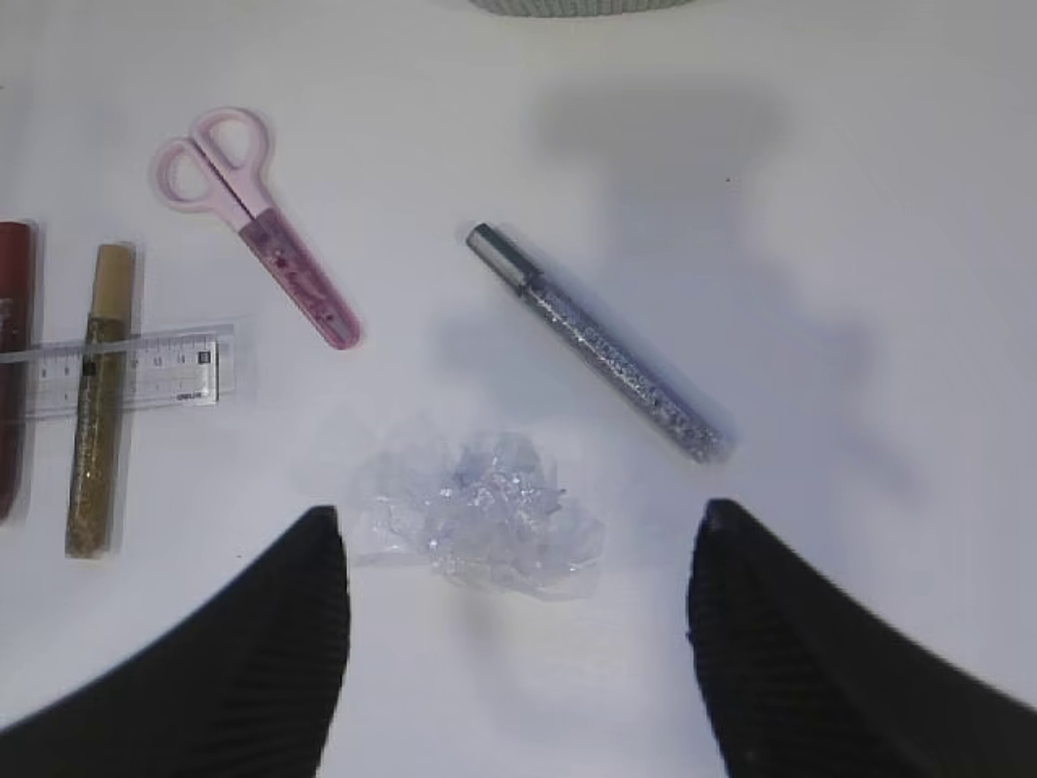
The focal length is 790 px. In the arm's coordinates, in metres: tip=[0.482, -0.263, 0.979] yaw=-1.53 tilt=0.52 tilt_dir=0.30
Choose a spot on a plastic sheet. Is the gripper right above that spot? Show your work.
Plastic sheet: at (478, 514)
Spot straight below the gripper: (574, 461)
Gap right in the image ≈ -0.038 m
Gap up in the image ≈ -0.021 m
Image right, in the arm's axes = (cos(yaw), sin(yaw)) = (cos(-1.53), sin(-1.53)) = (0.041, -0.999)
Image up, in the arm's axes = (-sin(yaw), cos(yaw)) = (0.999, 0.041)
Move = gap right · image right + gap up · image up = -0.038 · (0.041, -0.999) + (-0.021) · (0.999, 0.041) = (-0.023, 0.037) m
New position = tip + move = (0.482, -0.263) + (-0.023, 0.037) = (0.459, -0.226) m
Distance to move = √((-0.023)² + 0.037²) = 0.044 m
Lined up (within 0.02 m)? 0.044 ≥ 0.02, so no
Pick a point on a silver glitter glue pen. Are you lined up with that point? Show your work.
Silver glitter glue pen: at (598, 342)
Spot straight below the gripper: (574, 461)
Gap right in the image ≈ 0.010 m
Gap up in the image ≈ 0.046 m
Image right, in the arm's axes = (cos(yaw), sin(yaw)) = (cos(-1.53), sin(-1.53)) = (0.041, -0.999)
Image up, in the arm's axes = (-sin(yaw), cos(yaw)) = (0.999, 0.041)
Move = gap right · image right + gap up · image up = 0.010 · (0.041, -0.999) + 0.046 · (0.999, 0.041) = (0.046, -0.008) m
New position = tip + move = (0.482, -0.263) + (0.046, -0.008) = (0.528, -0.271) m
Distance to move = √(0.046² + (-0.008)²) = 0.047 m
Lined up (within 0.02 m)? 0.047 ≥ 0.02, so no
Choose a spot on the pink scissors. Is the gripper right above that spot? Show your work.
Pink scissors: at (256, 222)
Spot straight below the gripper: (574, 461)
Gap right in the image ≈ -0.134 m
Gap up in the image ≈ 0.101 m
Image right, in the arm's axes = (cos(yaw), sin(yaw)) = (cos(-1.53), sin(-1.53)) = (0.041, -0.999)
Image up, in the arm's axes = (-sin(yaw), cos(yaw)) = (0.999, 0.041)
Move = gap right · image right + gap up · image up = -0.134 · (0.041, -0.999) + 0.101 · (0.999, 0.041) = (0.095, 0.138) m
New position = tip + move = (0.482, -0.263) + (0.095, 0.138) = (0.577, -0.125) m
Distance to move = √(0.095² + 0.138²) = 0.168 m
Lined up (within 0.02 m)? 0.168 ≥ 0.02, so no
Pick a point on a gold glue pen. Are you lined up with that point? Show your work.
Gold glue pen: at (98, 399)
Spot straight below the gripper: (574, 461)
Gap right in the image ≈ -0.195 m
Gap up in the image ≈ 0.025 m
Image right, in the arm's axes = (cos(yaw), sin(yaw)) = (cos(-1.53), sin(-1.53)) = (0.041, -0.999)
Image up, in the arm's axes = (-sin(yaw), cos(yaw)) = (0.999, 0.041)
Move = gap right · image right + gap up · image up = -0.195 · (0.041, -0.999) + 0.025 · (0.999, 0.041) = (0.017, 0.196) m
New position = tip + move = (0.482, -0.263) + (0.017, 0.196) = (0.499, -0.067) m
Distance to move = √(0.017² + 0.196²) = 0.197 m
Lined up (within 0.02 m)? 0.197 ≥ 0.02, so no
